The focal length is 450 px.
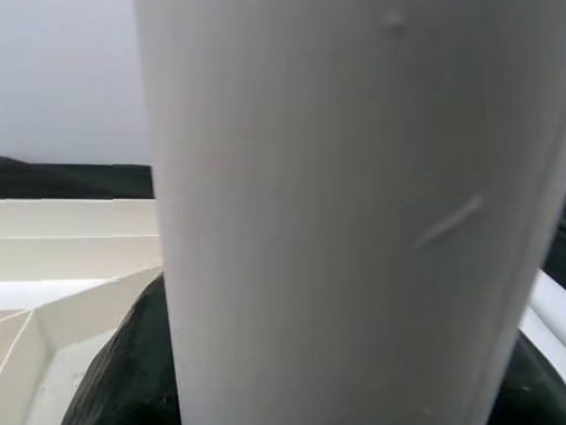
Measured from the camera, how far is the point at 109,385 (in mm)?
59

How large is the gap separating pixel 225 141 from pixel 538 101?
3.3 cm

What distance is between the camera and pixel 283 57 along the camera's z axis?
1.82 inches

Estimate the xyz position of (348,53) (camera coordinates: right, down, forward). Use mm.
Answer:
(6, -16, 45)

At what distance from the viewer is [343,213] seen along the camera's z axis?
0.165 ft

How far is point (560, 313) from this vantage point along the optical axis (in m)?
0.287

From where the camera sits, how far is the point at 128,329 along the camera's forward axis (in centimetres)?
6.8

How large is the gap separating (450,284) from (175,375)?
0.122ft

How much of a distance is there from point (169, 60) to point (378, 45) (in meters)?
0.023

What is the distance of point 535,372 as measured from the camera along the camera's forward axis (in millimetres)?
68

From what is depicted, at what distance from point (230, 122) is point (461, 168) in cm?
2.5

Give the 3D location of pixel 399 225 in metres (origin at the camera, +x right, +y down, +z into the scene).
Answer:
(0.013, 0.001, 0.051)

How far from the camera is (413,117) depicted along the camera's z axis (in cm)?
4.7

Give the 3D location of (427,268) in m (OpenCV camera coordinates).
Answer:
(0.016, 0.006, 0.053)

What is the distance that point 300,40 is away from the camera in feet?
0.150

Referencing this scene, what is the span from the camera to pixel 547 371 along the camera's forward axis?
0.068 metres

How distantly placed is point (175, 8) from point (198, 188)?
2.0 centimetres

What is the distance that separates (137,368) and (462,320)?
1.69 inches
